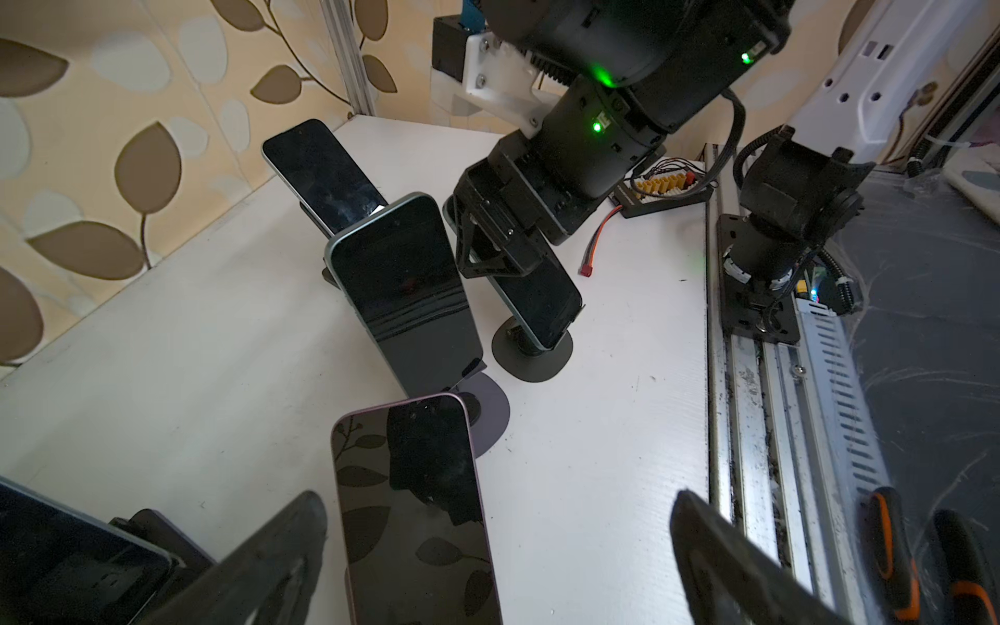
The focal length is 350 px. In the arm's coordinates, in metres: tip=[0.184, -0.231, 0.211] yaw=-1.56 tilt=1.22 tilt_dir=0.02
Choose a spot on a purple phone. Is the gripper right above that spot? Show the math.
Purple phone: pixel (410, 513)
Spot straight below the gripper: (514, 596)
Offset right in the picture ~ -0.049 m
Offset up in the picture ~ 0.022 m
Picture right, in the arm's axes = (cos(yaw), sin(yaw)) = (cos(-1.56), sin(-1.56)) = (0.011, -1.000)
Picture up, in the arm's axes = (-sin(yaw), cos(yaw)) = (1.000, 0.011)
Move = offset right * picture right + offset up * picture up = -0.049 * (0.011, -1.000) + 0.022 * (1.000, 0.011) = (0.021, 0.049) m
New position = tip + move = (0.184, -0.231) + (0.021, 0.049) = (0.205, -0.182) m
Length of the move = sqrt(0.021**2 + 0.049**2) = 0.053 m
Lined up (within 0.02 m)? 0.053 >= 0.02, so no
